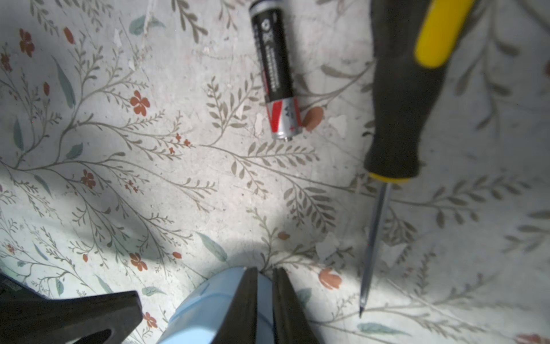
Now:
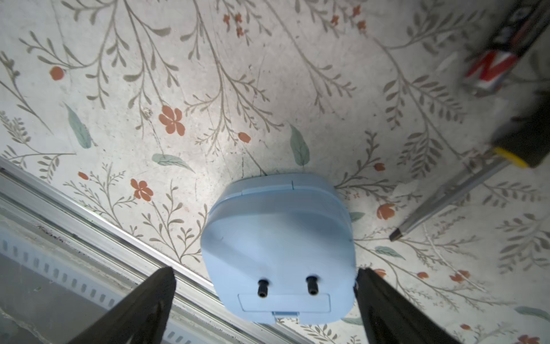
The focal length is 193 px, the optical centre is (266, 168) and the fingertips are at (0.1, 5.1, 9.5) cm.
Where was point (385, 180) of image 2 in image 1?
[300, 246]
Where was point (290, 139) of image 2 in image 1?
[203, 243]
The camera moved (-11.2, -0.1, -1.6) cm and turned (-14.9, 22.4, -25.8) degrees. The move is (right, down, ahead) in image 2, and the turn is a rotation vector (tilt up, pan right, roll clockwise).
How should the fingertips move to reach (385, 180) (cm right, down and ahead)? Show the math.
In image 1: (300, 246)
Lens distortion: small
Without the rotation = (300, 246) rotated by (14.9, -22.4, 25.8) degrees = (200, 185)
Parallax in x = 200 - 385 = -185 px
Pixels from centre = 200 - 266 = -66 px
Depth = (focal length * move right - pixels from centre * move ahead) / parallax = (193 * (-11.2) - (-66) * (-1.6)) / (-185) = (-2161.6 - 105.6) / (-185) = -2267.2 / (-185) = 12.3 cm
Right of the camera = (x - centre x) * depth / focal length = (385 - 266) * 12.3 / 193 = 7.6 cm
Down from the camera = (y - centre y) * depth / focal length = (180 - 168) * 12.3 / 193 = 0.8 cm
From the fingertips = (right, down, depth) - fingertips = (7.6, 0.8, 12.3) - (0.1, 5.1, 9.5) = (7.5, -4.3, 2.8) cm
Is that point where the fingertips would close? no
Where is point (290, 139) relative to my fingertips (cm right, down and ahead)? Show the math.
In image 1: (203, 243)
Lens distortion: small
Without the rotation = (203, 243) rotated by (14.9, -22.4, 25.8) degrees = (87, 142)
Parallax in x = 87 - 290 = -203 px
Pixels from centre = 87 - 266 = -179 px
Depth = (focal length * move right - pixels from centre * move ahead) / parallax = (193 * (-11.2) - (-179) * (-1.6)) / (-203) = (-2161.6 - 286.4) / (-203) = -2448 / (-203) = 12.1 cm
Right of the camera = (x - centre x) * depth / focal length = (290 - 266) * 12.1 / 193 = 1.5 cm
Down from the camera = (y - centre y) * depth / focal length = (139 - 168) * 12.1 / 193 = -1.8 cm
From the fingertips = (right, down, depth) - fingertips = (1.5, -1.8, 12.1) - (0.1, 5.1, 9.5) = (1.4, -6.9, 2.6) cm
Is that point where the fingertips would close? no
